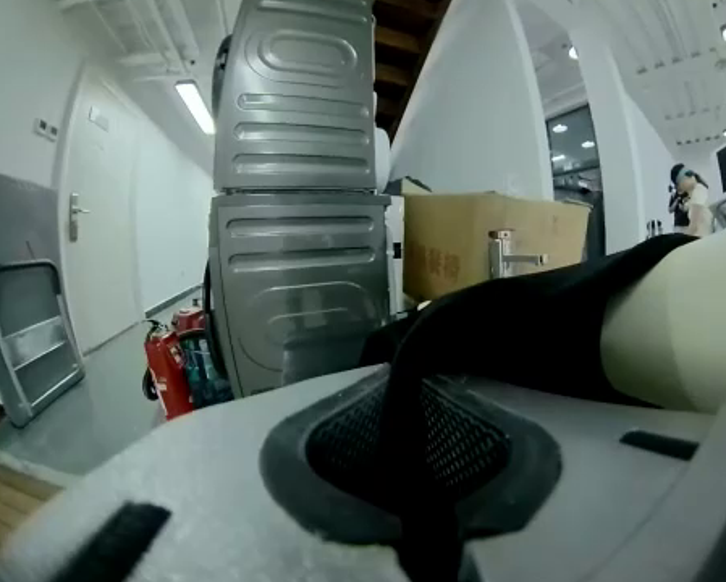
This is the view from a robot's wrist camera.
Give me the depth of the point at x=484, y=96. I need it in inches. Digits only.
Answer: 41.1
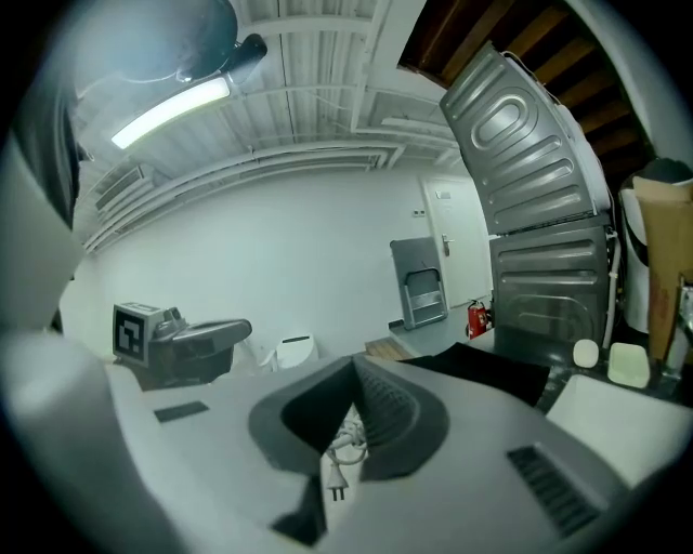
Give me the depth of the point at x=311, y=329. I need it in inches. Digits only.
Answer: 75.6
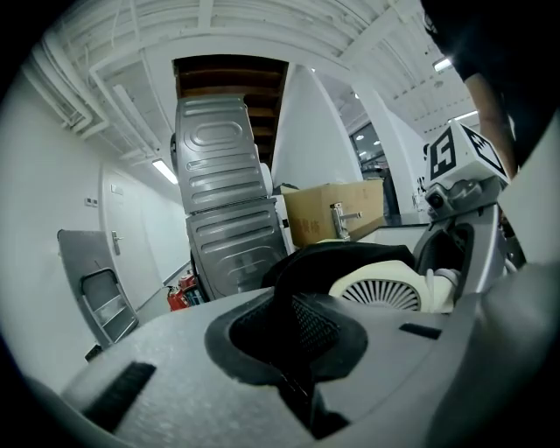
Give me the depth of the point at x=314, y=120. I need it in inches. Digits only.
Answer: 48.7
